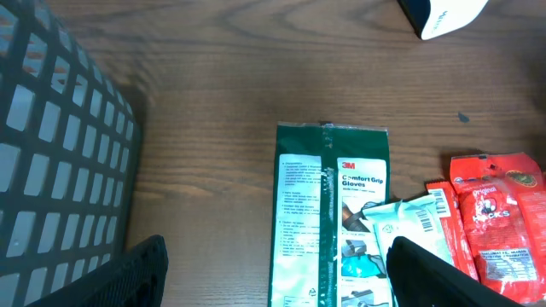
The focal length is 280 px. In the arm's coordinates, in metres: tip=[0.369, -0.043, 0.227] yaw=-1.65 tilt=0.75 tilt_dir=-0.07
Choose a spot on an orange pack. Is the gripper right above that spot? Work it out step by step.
Orange pack: pixel (497, 182)
Spot straight below the gripper: (274, 241)
Error right in the image ~ 0.249 m
Error up in the image ~ 0.065 m
Image right, in the arm's axes = (cos(yaw), sin(yaw)) = (cos(-1.65), sin(-1.65)) = (-0.079, -0.997)
Image up, in the arm's axes = (-sin(yaw), cos(yaw)) = (0.997, -0.079)
Move = error right * image right + error up * image up = 0.249 * (-0.079, -0.997) + 0.065 * (0.997, -0.079) = (0.045, -0.253) m
New position = tip + move = (0.369, -0.043) + (0.045, -0.253) = (0.414, -0.296) m
Distance to move = sqrt(0.045**2 + (-0.253)**2) = 0.257 m
Lined up (within 0.02 m)? 0.257 >= 0.02, so no
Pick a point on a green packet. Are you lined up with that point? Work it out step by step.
Green packet: pixel (333, 165)
Spot straight below the gripper: (274, 241)
Error right in the image ~ 0.069 m
Error up in the image ~ 0.087 m
Image right, in the arm's axes = (cos(yaw), sin(yaw)) = (cos(-1.65), sin(-1.65)) = (-0.079, -0.997)
Image up, in the arm's axes = (-sin(yaw), cos(yaw)) = (0.997, -0.079)
Move = error right * image right + error up * image up = 0.069 * (-0.079, -0.997) + 0.087 * (0.997, -0.079) = (0.081, -0.076) m
New position = tip + move = (0.369, -0.043) + (0.081, -0.076) = (0.450, -0.119) m
Distance to move = sqrt(0.081**2 + (-0.076)**2) = 0.111 m
Lined up (within 0.02 m)? 0.111 >= 0.02, so no
